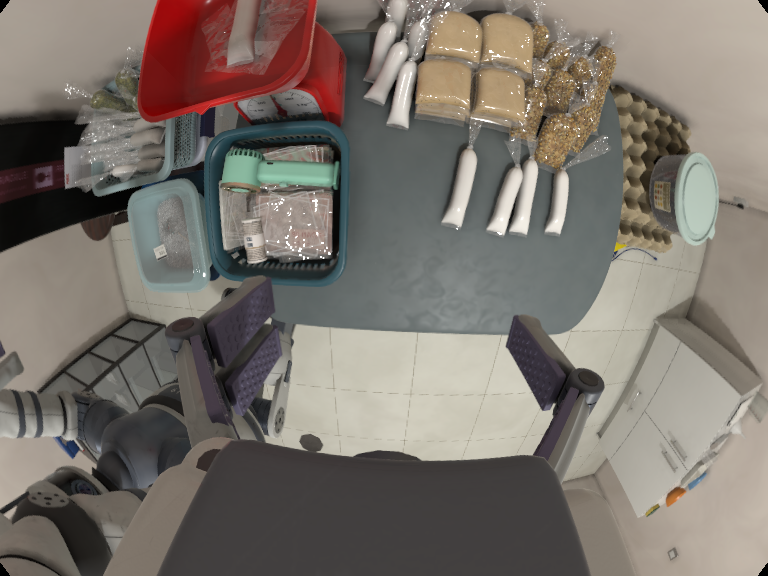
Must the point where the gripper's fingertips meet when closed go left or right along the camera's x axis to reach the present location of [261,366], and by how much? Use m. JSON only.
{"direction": "left", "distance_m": 0.060}

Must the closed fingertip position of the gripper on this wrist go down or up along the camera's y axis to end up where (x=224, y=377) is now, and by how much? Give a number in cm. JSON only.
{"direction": "down", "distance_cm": 1.7}

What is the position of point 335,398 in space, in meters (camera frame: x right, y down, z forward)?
(-0.264, 0.601, 1.453)

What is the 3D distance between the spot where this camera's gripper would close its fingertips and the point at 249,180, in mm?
306

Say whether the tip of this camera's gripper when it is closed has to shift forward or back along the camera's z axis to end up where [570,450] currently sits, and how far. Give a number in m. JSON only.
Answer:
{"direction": "back", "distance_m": 0.073}

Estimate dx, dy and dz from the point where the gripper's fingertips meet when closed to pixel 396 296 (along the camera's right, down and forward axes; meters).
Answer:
(0.018, -0.004, 0.362)

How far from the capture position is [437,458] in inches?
63.96

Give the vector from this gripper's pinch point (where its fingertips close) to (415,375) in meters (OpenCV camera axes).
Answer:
(0.152, 0.416, 1.231)

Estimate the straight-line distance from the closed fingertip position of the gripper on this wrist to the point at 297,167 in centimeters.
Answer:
28.8

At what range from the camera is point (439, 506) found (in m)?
0.016

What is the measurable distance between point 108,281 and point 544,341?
2.081m

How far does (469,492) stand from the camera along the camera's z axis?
0.056 ft

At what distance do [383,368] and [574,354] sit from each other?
1.044 metres

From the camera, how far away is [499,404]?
1.421 meters

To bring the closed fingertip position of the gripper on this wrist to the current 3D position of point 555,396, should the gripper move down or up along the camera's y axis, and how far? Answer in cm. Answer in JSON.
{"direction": "down", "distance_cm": 2.1}

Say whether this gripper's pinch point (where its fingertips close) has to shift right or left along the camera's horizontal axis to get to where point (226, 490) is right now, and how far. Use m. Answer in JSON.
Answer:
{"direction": "left", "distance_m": 0.016}

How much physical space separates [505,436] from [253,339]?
1.878m

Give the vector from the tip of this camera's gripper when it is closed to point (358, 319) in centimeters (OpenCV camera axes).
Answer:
(-5.1, 3.8, 38.3)

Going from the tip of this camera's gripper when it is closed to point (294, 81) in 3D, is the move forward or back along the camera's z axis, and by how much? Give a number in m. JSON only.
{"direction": "forward", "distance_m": 0.066}

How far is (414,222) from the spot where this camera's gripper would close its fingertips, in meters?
0.339
